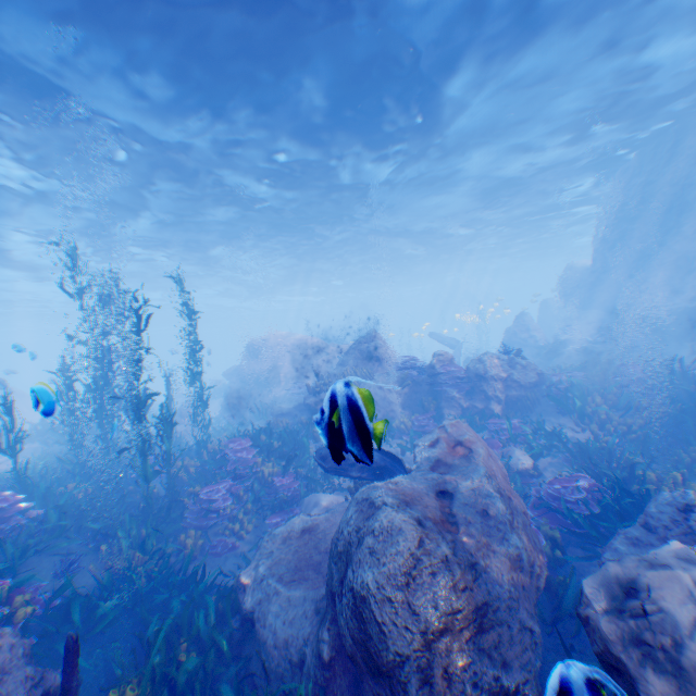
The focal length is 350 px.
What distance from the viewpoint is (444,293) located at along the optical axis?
186 ft

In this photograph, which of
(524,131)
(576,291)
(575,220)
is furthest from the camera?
(575,220)

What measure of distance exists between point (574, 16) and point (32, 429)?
26695 millimetres

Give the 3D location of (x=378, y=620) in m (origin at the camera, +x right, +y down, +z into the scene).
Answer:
(0.33, 2.86, 3.65)

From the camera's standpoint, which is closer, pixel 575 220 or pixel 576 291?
pixel 576 291

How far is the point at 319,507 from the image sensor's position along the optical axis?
9023mm

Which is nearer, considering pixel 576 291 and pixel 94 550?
pixel 94 550

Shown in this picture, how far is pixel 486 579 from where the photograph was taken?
14.1 feet

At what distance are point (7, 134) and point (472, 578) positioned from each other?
18.7 meters

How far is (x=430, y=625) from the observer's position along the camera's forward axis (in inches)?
141

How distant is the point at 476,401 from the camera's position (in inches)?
493

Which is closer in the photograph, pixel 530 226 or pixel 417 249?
pixel 530 226

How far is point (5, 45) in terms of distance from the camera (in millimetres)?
8922

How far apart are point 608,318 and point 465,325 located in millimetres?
32316

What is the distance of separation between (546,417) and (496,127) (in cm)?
1219

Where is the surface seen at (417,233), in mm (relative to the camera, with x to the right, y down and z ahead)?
(5730, -9520, 28875)

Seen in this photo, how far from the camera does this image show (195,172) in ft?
52.2

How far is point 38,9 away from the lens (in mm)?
8133

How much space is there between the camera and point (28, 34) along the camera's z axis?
8703 millimetres

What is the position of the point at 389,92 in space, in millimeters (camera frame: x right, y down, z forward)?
(1459, -8885, 12125)

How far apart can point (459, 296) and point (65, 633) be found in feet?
190

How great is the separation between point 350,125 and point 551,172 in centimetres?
1320

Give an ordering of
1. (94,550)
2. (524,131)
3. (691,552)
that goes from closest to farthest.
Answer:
(691,552), (94,550), (524,131)
